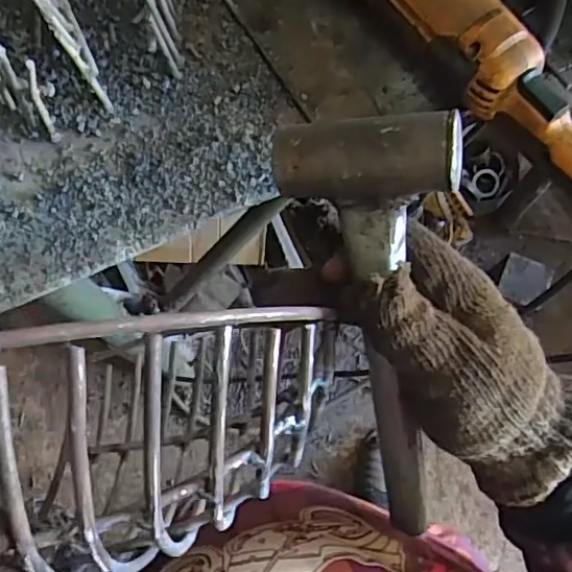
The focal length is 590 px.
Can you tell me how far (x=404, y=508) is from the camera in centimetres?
33.4

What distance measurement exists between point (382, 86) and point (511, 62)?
0.339ft

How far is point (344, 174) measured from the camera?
0.23 meters

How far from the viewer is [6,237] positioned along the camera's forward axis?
0.43 metres

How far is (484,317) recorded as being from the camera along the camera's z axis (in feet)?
0.82

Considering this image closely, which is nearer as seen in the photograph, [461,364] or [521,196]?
[461,364]

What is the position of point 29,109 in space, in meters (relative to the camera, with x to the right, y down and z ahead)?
(-0.194, -0.134, 0.449)

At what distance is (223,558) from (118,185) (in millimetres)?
278

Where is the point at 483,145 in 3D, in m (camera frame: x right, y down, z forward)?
(0.421, -0.299, 1.262)

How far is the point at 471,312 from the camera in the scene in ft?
0.83

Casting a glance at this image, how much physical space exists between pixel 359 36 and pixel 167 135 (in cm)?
17.6

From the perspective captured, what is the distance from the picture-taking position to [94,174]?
44.9 cm

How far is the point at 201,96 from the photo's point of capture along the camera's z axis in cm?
47.0

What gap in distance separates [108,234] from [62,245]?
0.112 feet

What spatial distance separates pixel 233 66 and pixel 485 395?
1.143 ft

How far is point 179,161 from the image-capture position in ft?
1.49

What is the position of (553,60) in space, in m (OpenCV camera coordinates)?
(0.214, -0.181, 0.474)

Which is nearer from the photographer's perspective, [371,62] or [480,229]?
[371,62]

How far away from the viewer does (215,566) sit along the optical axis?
0.951 ft

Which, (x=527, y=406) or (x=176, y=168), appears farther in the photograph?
(x=176, y=168)

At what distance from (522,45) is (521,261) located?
893 millimetres

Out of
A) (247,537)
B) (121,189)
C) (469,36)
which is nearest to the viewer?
(247,537)

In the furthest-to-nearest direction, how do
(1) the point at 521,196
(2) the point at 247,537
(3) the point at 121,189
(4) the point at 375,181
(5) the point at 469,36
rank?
(1) the point at 521,196 → (3) the point at 121,189 → (5) the point at 469,36 → (2) the point at 247,537 → (4) the point at 375,181
